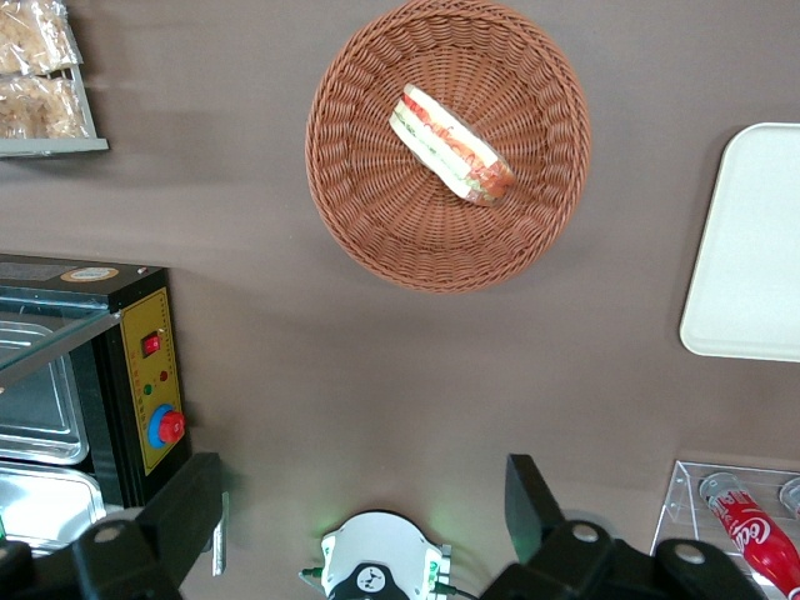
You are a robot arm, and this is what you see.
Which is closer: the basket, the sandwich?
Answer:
sandwich
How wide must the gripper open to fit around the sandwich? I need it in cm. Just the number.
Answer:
5.1
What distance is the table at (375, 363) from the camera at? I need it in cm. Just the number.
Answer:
65.5
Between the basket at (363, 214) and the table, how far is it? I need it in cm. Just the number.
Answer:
20.3
